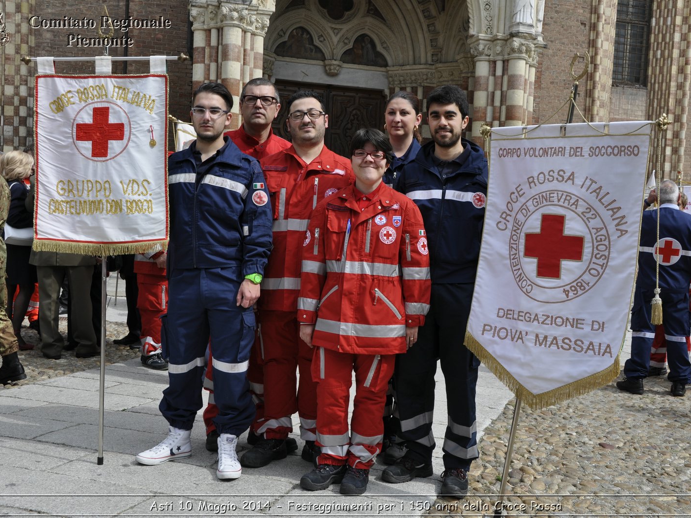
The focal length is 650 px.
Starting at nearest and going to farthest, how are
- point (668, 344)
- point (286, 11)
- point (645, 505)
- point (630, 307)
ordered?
point (630, 307) → point (645, 505) → point (668, 344) → point (286, 11)

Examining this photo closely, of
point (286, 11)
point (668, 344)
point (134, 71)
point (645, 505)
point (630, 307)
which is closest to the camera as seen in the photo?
point (630, 307)

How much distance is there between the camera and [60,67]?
1158 cm

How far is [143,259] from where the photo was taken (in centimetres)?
650

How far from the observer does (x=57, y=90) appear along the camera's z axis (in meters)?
3.99

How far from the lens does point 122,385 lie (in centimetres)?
601

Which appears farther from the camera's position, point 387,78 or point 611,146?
point 387,78

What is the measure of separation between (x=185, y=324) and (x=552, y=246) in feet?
7.21

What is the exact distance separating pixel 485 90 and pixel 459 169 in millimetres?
10077

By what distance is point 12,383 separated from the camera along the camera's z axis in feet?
19.6

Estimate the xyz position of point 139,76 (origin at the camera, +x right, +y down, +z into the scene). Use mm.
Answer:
(-1225, -1084, 3888)

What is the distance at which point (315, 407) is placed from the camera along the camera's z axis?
4121 millimetres

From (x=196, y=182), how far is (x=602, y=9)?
14.0 m

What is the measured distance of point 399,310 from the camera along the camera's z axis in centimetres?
373

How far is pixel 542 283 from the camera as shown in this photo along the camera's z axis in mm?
3407

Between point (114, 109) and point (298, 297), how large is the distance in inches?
62.4

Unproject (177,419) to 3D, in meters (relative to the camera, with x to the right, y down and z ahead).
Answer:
(-1.05, 1.00, 4.08)

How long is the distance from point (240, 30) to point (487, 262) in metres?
9.04

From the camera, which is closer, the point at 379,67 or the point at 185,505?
the point at 185,505

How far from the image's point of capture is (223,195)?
12.9 feet

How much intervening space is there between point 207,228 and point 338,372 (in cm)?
116

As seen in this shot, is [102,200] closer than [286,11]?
Yes

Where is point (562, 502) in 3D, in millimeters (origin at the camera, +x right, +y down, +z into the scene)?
(1284, 1439, 3821)
